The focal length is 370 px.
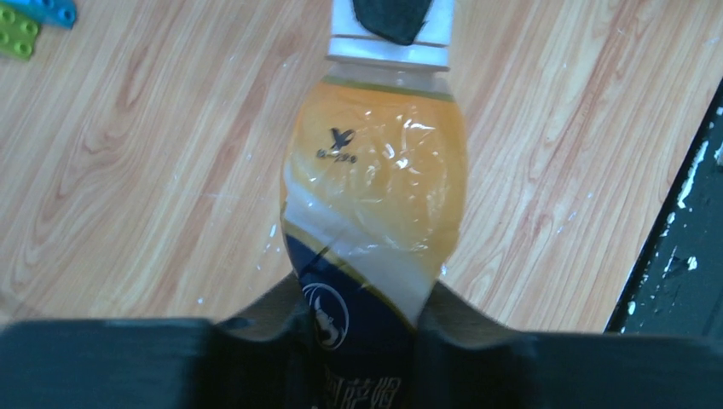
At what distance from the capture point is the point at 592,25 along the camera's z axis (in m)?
0.232

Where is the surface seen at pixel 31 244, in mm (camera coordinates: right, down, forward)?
(-252, 27, 272)

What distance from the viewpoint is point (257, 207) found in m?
0.251

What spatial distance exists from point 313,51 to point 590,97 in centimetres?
18.3

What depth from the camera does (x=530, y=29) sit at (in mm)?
237

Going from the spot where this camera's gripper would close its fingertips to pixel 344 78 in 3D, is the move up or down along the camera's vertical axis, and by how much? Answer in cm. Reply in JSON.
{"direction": "up", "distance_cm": 4.6}

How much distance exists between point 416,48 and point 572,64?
20.3 cm

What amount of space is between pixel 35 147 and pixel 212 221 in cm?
15.9

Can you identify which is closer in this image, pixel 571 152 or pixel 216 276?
pixel 571 152

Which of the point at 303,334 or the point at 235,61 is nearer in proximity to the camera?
the point at 303,334

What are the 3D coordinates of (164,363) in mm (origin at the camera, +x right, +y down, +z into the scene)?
(-18, 14, 32)

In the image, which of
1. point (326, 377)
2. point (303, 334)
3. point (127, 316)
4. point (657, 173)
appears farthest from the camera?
point (127, 316)

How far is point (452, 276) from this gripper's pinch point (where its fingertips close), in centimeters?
10.0

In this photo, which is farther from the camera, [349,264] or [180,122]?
[180,122]

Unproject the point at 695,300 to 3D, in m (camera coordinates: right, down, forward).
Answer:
(0.189, 0.053, 0.211)

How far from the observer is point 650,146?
22.1 centimetres

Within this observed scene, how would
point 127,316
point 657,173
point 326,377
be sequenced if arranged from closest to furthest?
point 326,377, point 657,173, point 127,316

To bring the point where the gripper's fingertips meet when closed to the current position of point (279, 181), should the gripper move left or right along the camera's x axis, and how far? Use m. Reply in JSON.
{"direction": "left", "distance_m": 0.059}

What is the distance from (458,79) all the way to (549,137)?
6.8 centimetres

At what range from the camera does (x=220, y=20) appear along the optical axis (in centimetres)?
26.8

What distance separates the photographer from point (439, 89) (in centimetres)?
8.2

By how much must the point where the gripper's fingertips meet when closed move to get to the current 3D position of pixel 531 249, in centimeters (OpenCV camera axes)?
(10.2, 0.8, 7.6)

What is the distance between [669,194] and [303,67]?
0.246 meters

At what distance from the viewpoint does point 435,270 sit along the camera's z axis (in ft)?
0.269

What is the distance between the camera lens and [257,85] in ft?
0.850

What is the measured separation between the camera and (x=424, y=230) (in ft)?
0.255

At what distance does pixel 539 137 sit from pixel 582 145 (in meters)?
0.026
